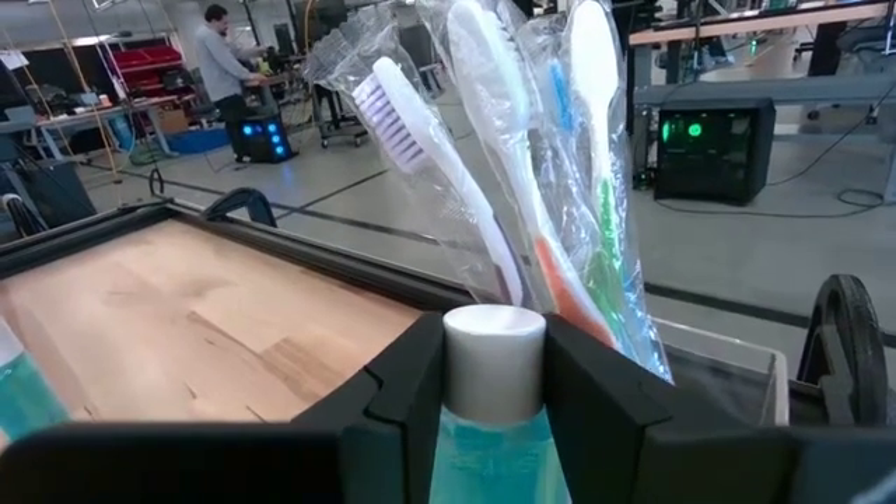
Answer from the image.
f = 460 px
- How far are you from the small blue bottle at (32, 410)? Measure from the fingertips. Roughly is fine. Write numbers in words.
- ten inches
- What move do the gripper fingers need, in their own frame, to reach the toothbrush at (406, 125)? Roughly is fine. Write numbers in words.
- left: one inch, up: two inches, forward: one inch
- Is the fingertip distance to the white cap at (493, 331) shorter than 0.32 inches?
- no
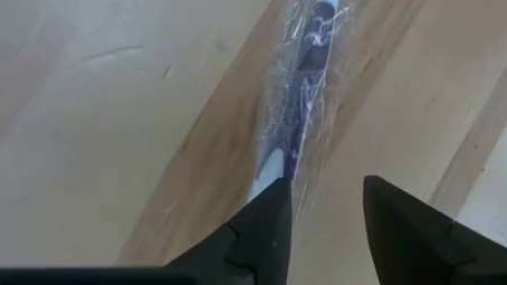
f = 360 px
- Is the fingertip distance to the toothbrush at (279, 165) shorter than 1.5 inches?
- yes
